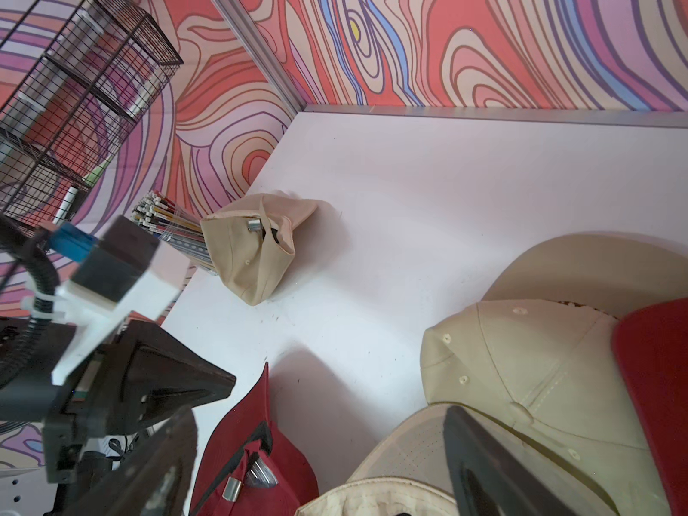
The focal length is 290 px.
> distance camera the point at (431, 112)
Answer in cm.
52.6 centimetres
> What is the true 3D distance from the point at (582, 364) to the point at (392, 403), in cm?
19.8 centimetres
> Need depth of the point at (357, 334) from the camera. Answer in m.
0.404 metres
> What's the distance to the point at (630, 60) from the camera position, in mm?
347 millimetres
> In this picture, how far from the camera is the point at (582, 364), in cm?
20.7 centimetres
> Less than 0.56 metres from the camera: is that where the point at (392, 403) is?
yes
